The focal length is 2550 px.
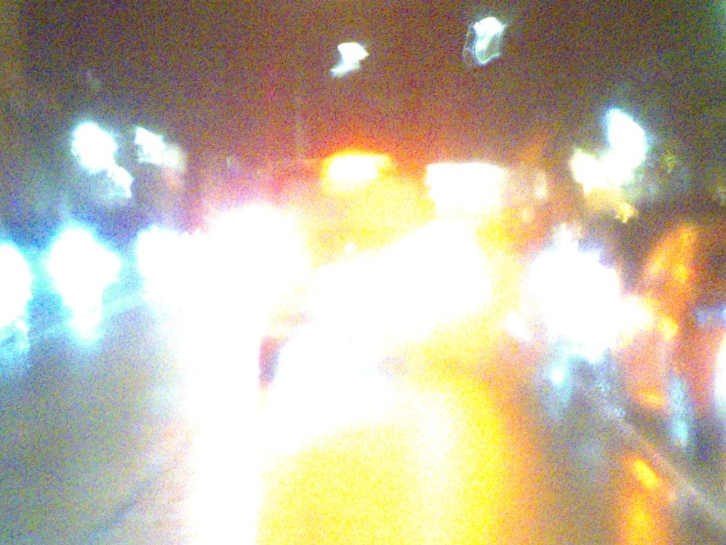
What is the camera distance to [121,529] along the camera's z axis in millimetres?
13256

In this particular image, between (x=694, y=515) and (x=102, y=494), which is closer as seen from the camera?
(x=694, y=515)

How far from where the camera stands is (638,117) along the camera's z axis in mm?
67357

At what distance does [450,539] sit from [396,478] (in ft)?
6.41

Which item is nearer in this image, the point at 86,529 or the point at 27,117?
the point at 86,529

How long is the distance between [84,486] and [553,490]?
111 inches

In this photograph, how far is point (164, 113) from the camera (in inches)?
3088

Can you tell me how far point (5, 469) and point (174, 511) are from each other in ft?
8.76

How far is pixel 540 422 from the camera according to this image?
18.5 metres

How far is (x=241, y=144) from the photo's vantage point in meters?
65.3

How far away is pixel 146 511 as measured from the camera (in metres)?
13.7

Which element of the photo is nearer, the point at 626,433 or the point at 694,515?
the point at 694,515

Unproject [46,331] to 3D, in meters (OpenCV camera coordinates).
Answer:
(-3.80, 0.71, 30.64)

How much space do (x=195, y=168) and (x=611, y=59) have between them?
11.4 metres

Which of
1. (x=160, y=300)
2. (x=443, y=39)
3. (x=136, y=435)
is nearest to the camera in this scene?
(x=136, y=435)

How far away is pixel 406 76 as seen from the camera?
76.9 m

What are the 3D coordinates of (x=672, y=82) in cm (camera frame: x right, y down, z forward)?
(759, -462, 6242)

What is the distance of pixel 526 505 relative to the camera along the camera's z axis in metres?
13.7

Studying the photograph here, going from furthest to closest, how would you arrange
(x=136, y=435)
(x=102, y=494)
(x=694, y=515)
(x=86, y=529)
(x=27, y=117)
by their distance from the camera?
(x=27, y=117) → (x=136, y=435) → (x=102, y=494) → (x=694, y=515) → (x=86, y=529)

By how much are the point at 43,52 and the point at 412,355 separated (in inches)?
1661

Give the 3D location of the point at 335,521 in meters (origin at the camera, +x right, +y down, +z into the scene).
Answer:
(-0.14, 1.29, 13.26)

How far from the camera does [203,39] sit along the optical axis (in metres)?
78.5

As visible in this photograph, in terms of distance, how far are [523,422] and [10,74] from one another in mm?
42080
